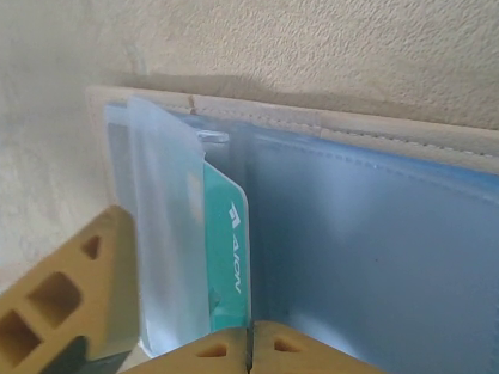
<question>Which side edge, left or right, could the card holder @ (x=434, y=270) reach with the shorter sideways trip?</question>
<answer>Right</answer>
<question>Bucketing x into two bins where bin 0 is the left half, which does the part of the card holder @ (x=434, y=270) fall in, column 1 or column 0?</question>
<answer>Column 1</answer>
